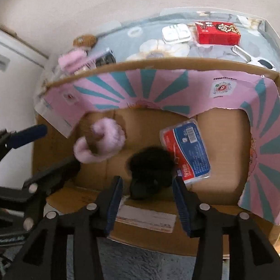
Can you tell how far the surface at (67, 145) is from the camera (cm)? 24.1 centimeters
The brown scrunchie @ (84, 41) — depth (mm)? 295 millimeters
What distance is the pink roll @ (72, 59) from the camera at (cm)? 29.8 centimeters
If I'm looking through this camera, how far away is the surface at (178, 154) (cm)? 17.5 centimeters
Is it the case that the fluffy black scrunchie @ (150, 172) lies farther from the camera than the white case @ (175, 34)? No
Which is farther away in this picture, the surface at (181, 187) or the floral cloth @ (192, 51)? The floral cloth @ (192, 51)
